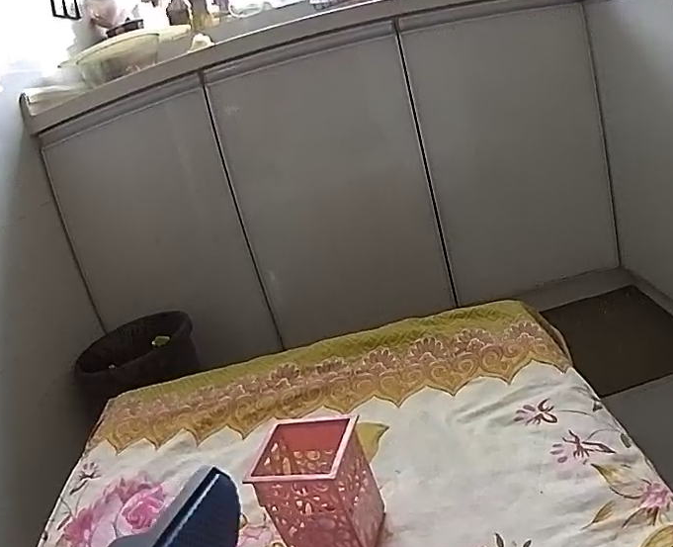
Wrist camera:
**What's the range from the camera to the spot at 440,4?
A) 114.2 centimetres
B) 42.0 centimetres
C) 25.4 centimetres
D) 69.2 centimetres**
A)

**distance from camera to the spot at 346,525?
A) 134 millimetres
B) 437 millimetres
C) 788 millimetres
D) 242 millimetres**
B)

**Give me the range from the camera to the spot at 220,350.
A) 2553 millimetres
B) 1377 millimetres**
B)

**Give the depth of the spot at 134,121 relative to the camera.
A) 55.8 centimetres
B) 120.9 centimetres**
B)

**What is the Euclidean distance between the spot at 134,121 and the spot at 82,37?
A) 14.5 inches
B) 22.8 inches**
B)

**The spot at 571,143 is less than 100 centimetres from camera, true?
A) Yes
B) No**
B)

